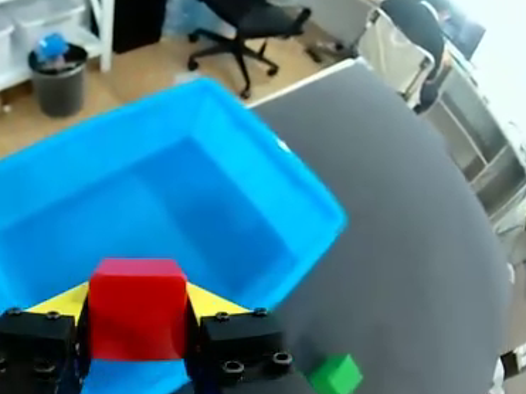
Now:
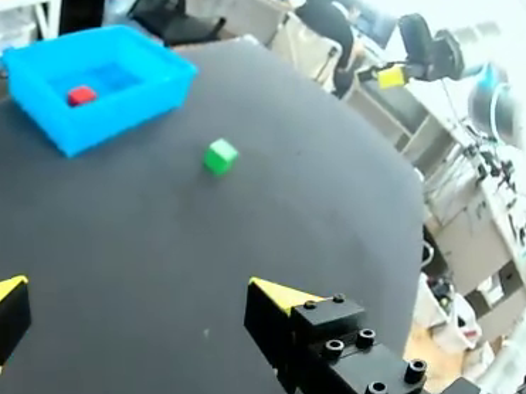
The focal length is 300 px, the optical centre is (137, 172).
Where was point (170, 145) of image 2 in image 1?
hidden
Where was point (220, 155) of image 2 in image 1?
[336, 388]
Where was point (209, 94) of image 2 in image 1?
hidden
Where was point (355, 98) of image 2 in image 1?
[435, 111]
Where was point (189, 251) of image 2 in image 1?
out of view
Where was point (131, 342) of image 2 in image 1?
out of view
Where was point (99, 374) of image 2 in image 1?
out of view
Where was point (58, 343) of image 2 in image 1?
out of view
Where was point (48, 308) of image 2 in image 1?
out of view
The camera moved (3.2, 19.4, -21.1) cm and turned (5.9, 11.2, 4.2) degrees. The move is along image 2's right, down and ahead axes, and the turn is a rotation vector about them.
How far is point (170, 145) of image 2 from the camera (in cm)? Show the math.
Match in image 1: hidden, so can't triangulate
Depth ≈ 40.4 cm
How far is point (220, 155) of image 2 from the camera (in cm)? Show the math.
Match in image 1: (336, 388)
Lens distortion: too large to triangulate
Depth ≈ 36.9 cm
